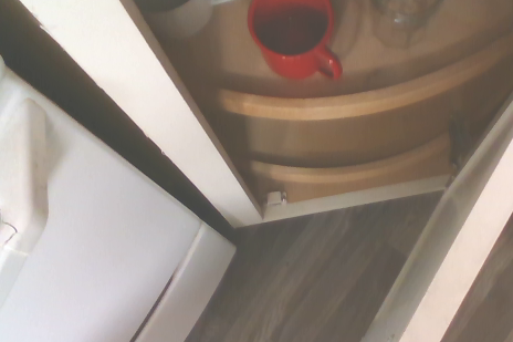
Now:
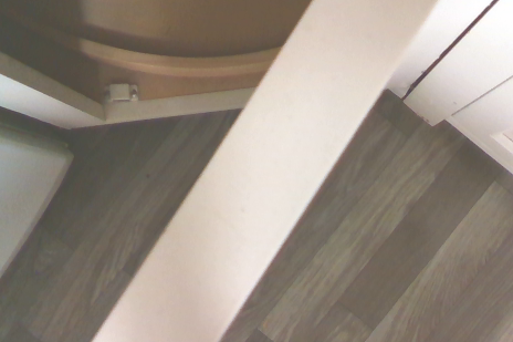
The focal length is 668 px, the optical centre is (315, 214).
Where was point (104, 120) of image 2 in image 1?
[262, 219]
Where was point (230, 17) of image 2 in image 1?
[355, 137]
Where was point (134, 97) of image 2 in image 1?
[284, 201]
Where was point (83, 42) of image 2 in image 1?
[253, 163]
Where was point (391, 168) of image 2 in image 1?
hidden
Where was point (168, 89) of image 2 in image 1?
[307, 193]
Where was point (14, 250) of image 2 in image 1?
[193, 323]
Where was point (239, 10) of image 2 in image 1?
[361, 132]
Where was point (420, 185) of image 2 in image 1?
[504, 259]
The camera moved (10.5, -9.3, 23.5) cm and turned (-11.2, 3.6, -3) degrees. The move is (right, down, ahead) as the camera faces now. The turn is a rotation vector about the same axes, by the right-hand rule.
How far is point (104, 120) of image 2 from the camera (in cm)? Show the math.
In image 1: (262, 219)
Lens distortion: small
Corrected for the turn = (262, 219) rotated by (11.2, -3.6, 3) degrees = (221, 82)
Parallax in x = 221 - 104 = 117 px
Pixels from centre = 221 - 315 = -94 px
Depth = (focal length * move right - pixels from centre * move ahead) / parallax = (668 * 10.5 - (-94) * 23.5) / 117 = (7014 - (-2209)) / 117 = 9223 / 117 = 78.8 cm
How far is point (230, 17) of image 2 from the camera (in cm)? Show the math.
In image 1: (355, 137)
Lens distortion: small
Corrected for the turn = (355, 137) rotated by (11.2, -3.6, 3) degrees = (321, 1)
Parallax in x = 321 - 230 = 91 px
Pixels from centre = 321 - 315 = 6 px
Depth = (focal length * move right - pixels from centre * move ahead) / parallax = (668 * 10.5 - 6 * 23.5) / 91 = (7014 - 141) / 91 = 6873 / 91 = 75.5 cm
